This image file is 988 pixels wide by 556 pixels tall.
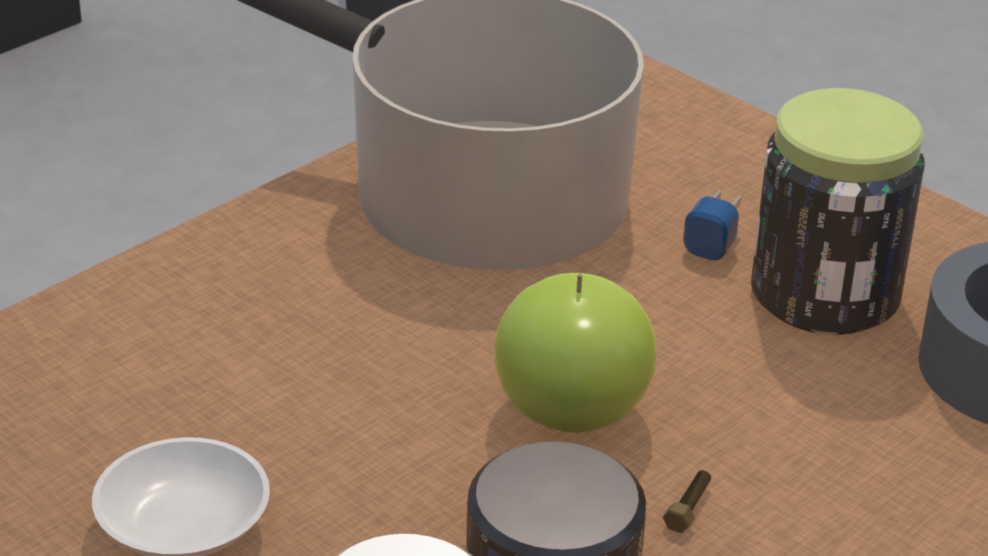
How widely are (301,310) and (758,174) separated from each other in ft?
1.026

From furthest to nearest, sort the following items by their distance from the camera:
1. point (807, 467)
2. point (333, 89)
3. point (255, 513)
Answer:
point (333, 89)
point (807, 467)
point (255, 513)

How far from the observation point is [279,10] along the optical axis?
48.33 inches

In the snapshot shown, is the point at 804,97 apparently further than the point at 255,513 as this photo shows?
Yes

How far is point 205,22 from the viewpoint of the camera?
3353 mm

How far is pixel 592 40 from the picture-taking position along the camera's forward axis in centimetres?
124.6

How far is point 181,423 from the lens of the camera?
41.48 inches

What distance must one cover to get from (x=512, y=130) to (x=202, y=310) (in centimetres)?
20.0

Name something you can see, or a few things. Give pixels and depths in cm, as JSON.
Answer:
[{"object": "can", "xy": [555, 504], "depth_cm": 95.7}, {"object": "charger", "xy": [711, 226], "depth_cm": 117.4}]

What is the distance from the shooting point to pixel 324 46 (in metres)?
3.297

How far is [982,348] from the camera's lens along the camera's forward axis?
104.9 centimetres

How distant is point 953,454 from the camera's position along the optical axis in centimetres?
105.0

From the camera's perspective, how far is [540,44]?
1.269m

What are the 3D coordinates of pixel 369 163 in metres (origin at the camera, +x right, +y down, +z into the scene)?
(-0.073, -0.067, 1.184)

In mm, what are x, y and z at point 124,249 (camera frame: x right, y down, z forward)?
(-510, -39, 2807)

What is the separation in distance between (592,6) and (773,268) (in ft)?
7.728

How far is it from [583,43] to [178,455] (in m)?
0.397

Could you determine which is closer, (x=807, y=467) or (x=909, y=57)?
(x=807, y=467)
